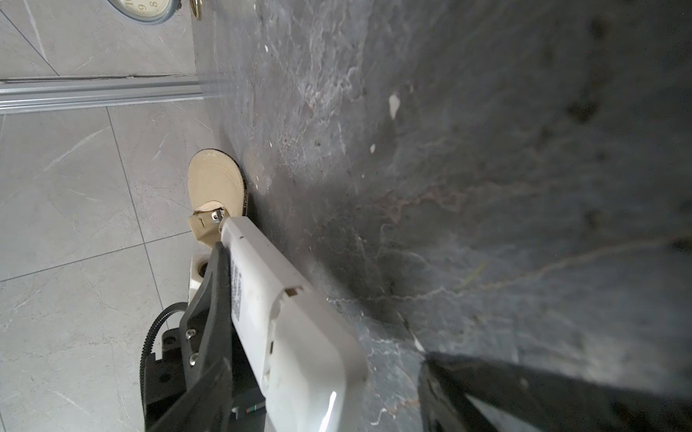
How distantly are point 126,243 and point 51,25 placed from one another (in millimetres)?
334

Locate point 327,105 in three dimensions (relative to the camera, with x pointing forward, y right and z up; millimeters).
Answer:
(113, -9, 44)

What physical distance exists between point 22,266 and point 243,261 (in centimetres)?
57.8

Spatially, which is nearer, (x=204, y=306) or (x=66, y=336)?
(x=204, y=306)

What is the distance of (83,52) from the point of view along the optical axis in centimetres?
40.7

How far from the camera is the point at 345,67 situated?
3.76 inches

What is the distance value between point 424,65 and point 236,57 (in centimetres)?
20.5

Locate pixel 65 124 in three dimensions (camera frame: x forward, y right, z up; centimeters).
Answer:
(45.4, -52.8, 16.3)

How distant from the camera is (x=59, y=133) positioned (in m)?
0.448

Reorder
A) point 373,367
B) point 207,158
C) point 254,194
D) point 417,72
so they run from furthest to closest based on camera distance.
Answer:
1. point 207,158
2. point 254,194
3. point 373,367
4. point 417,72

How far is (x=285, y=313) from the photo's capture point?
0.317 ft

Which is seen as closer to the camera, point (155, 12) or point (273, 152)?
point (273, 152)

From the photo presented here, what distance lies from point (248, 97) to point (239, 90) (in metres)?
0.029

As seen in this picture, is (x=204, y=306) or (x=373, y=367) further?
(x=204, y=306)

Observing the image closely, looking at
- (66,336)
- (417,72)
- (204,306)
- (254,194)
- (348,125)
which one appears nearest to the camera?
(417,72)

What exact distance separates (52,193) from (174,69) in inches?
12.23

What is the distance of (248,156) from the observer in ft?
0.891

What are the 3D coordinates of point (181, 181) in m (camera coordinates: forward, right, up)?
(0.535, -0.353, 0.070)

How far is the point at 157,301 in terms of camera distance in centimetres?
48.9

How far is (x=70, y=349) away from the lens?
0.421 meters

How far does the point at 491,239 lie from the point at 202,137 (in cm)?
63.6

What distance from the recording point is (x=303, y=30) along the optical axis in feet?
0.375

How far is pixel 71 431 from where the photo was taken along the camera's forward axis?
41.0cm
